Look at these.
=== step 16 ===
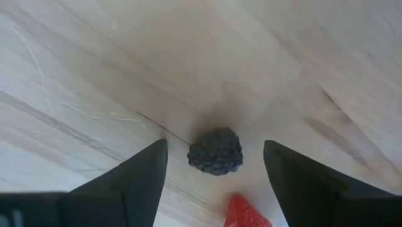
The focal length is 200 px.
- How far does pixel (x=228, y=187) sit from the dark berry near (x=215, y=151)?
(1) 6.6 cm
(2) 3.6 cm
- (2) 3.6 cm
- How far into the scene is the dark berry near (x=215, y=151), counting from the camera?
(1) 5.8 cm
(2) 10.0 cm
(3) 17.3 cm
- (2) 10.0 cm
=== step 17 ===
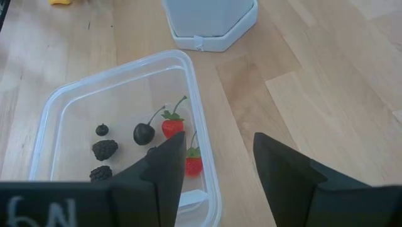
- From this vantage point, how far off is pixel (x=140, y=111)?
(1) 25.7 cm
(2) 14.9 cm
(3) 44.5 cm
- (1) 25.7 cm
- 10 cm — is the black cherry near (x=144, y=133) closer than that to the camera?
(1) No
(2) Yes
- (1) No
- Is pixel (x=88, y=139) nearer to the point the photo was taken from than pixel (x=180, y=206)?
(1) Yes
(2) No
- (2) No
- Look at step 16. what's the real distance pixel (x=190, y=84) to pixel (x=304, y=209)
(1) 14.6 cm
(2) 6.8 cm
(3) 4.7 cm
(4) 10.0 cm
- (2) 6.8 cm
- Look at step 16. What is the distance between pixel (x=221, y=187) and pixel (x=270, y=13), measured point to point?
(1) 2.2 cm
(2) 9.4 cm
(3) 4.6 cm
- (2) 9.4 cm
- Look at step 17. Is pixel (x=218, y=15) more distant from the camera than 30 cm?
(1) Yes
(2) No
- (2) No
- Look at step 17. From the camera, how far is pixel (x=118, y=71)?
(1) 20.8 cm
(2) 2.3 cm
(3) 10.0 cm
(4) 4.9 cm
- (1) 20.8 cm
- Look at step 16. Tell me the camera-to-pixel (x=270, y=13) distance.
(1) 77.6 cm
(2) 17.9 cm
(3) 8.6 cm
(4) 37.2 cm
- (3) 8.6 cm
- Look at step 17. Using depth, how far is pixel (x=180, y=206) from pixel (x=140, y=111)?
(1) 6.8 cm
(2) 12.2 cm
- (2) 12.2 cm
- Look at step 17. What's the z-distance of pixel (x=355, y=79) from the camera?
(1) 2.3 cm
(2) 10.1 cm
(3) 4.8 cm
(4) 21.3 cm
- (4) 21.3 cm
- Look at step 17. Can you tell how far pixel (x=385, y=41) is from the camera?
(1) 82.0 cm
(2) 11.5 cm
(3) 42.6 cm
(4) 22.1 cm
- (4) 22.1 cm
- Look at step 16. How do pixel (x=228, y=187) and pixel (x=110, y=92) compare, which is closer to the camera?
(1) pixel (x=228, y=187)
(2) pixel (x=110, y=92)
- (2) pixel (x=110, y=92)
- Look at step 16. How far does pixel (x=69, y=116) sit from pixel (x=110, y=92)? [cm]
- 2.3 cm
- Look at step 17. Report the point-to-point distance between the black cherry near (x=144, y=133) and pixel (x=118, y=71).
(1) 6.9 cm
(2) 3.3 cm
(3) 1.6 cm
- (1) 6.9 cm
